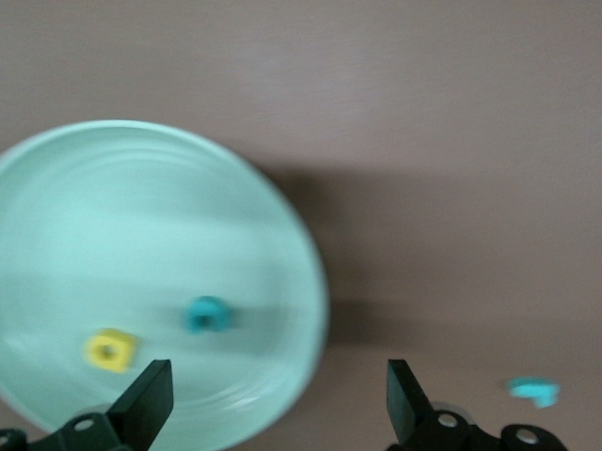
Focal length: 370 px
To make space for a caption beside the yellow letter at (x=110, y=349), away from the teal letter at (x=207, y=314), should the image be padded on the left or right edge?
left
If you cut the picture in two and binned the half with the teal letter at (x=207, y=314), which half, left or right, did you bin?
left
With pixel columns counted from the left edge, is the centre column minus the green plate at (x=142, y=235)'s column positive or negative?
positive
